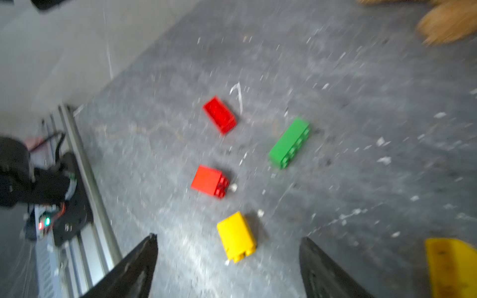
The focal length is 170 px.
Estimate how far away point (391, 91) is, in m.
0.25
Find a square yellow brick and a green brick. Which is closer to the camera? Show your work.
Square yellow brick: at (239, 242), depth: about 19.2 cm
Green brick: at (284, 151), depth: about 22.1 cm
Comparison: 19.2 < 22.1
Answer: square yellow brick
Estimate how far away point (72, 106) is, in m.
0.52
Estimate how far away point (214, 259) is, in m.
0.22
